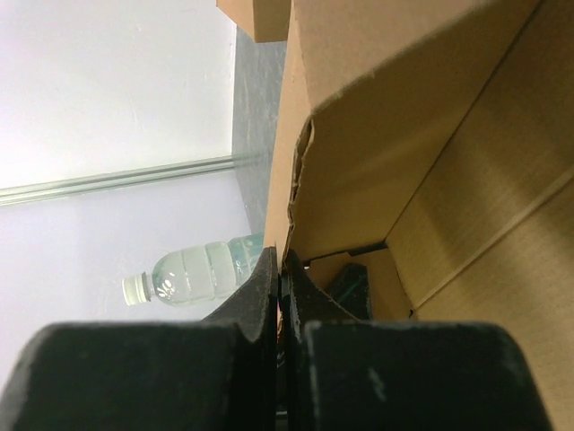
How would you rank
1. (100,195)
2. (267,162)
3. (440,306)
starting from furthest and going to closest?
(100,195), (267,162), (440,306)

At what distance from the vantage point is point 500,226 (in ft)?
0.492

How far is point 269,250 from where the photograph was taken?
146 mm

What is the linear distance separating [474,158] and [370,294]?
0.111m

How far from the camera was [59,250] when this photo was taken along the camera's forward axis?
0.805 meters

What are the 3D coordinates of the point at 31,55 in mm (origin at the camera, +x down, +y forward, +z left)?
(-253, 546, 399)

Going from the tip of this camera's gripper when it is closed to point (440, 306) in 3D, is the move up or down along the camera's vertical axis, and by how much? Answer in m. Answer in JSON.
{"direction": "down", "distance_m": 0.034}

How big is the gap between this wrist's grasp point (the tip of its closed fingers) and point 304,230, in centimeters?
2.9

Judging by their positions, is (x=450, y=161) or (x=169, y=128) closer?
(x=450, y=161)

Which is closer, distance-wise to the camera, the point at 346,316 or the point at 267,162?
the point at 346,316

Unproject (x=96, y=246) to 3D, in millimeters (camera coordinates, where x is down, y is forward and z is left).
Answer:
(72, 821, 446)

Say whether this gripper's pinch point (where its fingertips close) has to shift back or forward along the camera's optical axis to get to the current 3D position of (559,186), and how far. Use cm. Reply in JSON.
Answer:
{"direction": "back", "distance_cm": 2.7}

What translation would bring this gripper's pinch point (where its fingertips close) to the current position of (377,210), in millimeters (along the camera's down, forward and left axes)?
(-21, 44, -53)

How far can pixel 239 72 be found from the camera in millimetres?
596

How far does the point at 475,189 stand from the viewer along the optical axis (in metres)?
0.158

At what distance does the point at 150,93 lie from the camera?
0.682 meters

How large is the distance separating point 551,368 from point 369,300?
0.097 meters

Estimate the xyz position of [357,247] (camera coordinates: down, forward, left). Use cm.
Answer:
(2.0, 22.5, -4.6)

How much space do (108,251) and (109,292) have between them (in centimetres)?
9.7

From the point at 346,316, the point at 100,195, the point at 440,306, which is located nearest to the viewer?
the point at 346,316

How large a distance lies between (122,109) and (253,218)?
343 millimetres

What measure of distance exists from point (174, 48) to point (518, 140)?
60.7cm

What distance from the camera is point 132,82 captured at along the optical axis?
644 millimetres

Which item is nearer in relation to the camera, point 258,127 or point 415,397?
point 415,397

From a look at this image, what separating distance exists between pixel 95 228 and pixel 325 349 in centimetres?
92.7

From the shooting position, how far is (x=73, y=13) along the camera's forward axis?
0.506 meters

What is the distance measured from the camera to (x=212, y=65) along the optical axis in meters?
0.655
